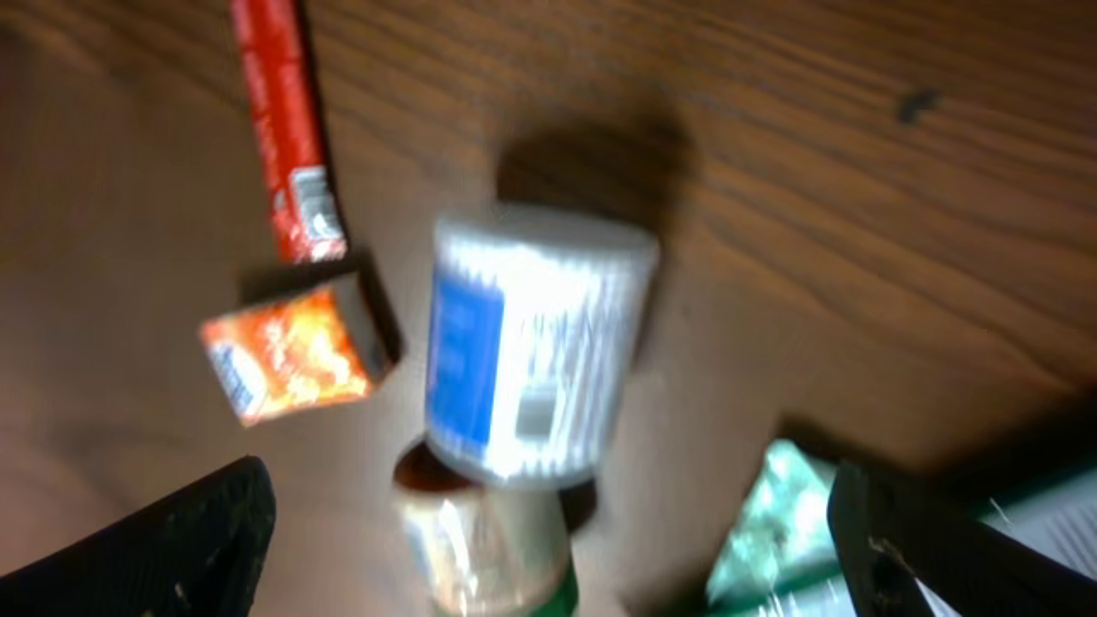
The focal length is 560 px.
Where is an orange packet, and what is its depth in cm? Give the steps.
Position in the image: (295, 350)
Edge pixels: (220, 380), (375, 329)
Size in the image = sqrt((375 - 220)^2 + (380 - 329)^2) = 163 px
Physical size: about 7.6 cm
Depth = focal length * physical size / size in the image = 560 * 7.6 / 163 = 26.1 cm
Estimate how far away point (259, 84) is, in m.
0.235
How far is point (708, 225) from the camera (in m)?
0.227
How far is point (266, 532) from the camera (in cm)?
9.8
